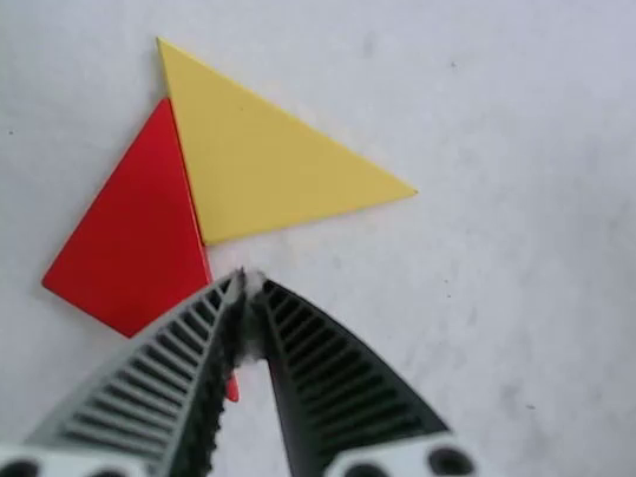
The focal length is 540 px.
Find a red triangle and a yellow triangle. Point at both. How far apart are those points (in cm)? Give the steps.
Red triangle: pixel (135, 247), depth ≈ 15.9 cm
Yellow triangle: pixel (256, 154), depth ≈ 15.6 cm
Offset in the image plane ≈ 4.5 cm
Depth offset = 15.9 − 15.6 = 0.3 cm
Straight-line distance = √(offset in the image plane² + depth offset²) = √(4.5² + 0.3²) = 4.5 cm
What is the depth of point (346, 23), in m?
0.163
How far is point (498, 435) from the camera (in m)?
0.157
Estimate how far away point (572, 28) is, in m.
0.163
